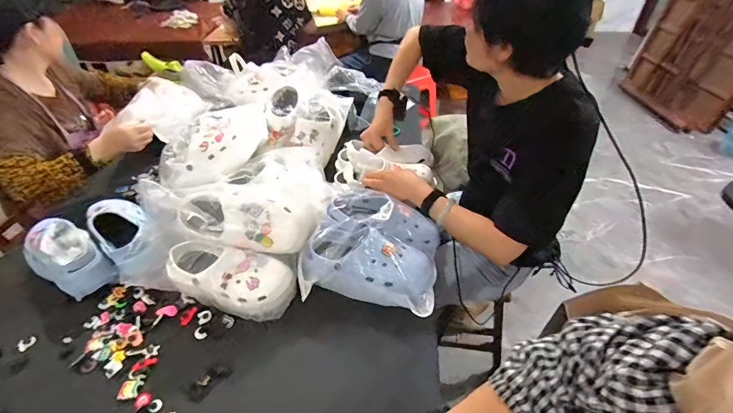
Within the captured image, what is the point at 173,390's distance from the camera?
1.982ft

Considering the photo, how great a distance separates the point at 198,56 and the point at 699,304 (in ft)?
10.397

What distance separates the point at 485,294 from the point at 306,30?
1.753m

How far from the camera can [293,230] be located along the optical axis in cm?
73.4

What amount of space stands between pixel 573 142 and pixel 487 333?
29.37 inches

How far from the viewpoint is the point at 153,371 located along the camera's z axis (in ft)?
2.061

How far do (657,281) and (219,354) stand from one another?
6.659 feet

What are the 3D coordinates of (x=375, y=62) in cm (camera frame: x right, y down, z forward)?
(5.0, -84.2, 210.0)

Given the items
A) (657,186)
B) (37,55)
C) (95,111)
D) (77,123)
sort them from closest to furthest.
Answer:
(37,55)
(77,123)
(95,111)
(657,186)

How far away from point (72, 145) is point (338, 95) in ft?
2.641

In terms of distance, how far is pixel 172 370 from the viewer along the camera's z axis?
0.628m

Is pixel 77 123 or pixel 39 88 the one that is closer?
pixel 39 88

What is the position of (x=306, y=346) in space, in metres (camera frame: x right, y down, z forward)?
(-0.111, 0.259, 0.666)

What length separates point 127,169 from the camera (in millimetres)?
1011

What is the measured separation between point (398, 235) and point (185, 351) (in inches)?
17.65

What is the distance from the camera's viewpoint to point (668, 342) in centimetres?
25.4

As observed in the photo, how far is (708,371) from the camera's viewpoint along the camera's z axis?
0.224m

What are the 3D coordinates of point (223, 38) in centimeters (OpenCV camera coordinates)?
(-96.5, -113.3, 243.0)

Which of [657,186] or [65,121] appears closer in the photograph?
[65,121]

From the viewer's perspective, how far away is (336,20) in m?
2.360

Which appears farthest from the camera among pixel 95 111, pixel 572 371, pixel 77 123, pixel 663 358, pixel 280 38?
pixel 280 38

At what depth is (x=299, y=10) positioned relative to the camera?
1979 millimetres

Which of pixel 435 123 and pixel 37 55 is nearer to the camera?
pixel 37 55
